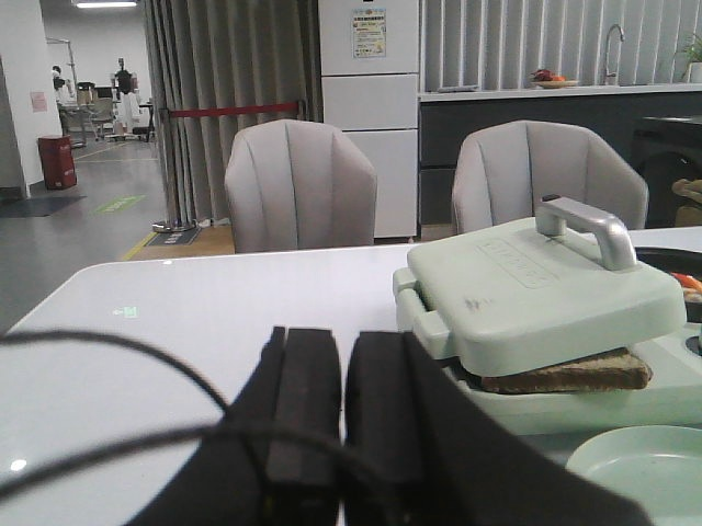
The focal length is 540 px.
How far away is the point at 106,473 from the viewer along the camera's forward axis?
40.2 cm

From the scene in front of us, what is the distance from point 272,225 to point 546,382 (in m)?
1.44

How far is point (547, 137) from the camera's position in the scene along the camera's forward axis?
4.719 ft

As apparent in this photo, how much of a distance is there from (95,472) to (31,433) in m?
0.09

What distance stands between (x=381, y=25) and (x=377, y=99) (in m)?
0.42

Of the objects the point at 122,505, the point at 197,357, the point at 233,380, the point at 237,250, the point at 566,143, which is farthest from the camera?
the point at 237,250

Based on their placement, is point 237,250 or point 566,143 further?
point 237,250

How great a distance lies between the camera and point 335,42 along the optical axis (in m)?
3.21

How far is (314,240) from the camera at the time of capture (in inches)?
71.69

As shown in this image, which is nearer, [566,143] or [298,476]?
[298,476]

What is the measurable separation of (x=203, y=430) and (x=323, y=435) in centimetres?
1.7

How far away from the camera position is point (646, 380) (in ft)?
1.21

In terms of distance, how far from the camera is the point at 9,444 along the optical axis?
1.440ft

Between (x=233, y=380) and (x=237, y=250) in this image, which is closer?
(x=233, y=380)

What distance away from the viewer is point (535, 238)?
1.737ft

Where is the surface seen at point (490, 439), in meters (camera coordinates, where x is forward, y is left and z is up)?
(0.075, -0.019, -0.028)

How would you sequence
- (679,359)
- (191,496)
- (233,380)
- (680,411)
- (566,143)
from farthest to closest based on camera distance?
(566,143) → (233,380) → (679,359) → (680,411) → (191,496)

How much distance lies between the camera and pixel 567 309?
0.38 meters

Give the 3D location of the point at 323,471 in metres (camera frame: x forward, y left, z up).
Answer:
(0.075, 0.004, -0.032)

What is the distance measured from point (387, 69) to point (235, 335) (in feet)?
9.44

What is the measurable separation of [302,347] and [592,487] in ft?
0.19

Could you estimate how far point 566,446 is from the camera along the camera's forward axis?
401 mm

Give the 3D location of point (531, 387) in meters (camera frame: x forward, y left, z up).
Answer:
(0.379, -0.126, -0.104)
